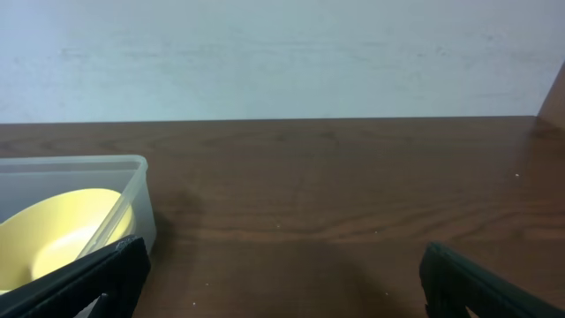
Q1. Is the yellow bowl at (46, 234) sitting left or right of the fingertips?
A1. Left.

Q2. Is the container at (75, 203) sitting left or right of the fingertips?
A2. Left.

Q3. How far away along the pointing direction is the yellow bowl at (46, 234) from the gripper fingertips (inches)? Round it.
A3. 6 in.

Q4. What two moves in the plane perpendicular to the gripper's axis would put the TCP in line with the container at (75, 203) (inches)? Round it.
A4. Left 8 in; down 4 in.

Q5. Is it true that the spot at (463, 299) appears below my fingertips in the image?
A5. Yes.

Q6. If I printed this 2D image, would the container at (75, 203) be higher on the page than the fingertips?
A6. Yes.

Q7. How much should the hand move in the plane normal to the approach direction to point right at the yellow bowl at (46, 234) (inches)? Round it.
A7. Left 9 in; down 5 in.

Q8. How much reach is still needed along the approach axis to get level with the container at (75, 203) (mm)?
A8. 175 mm.

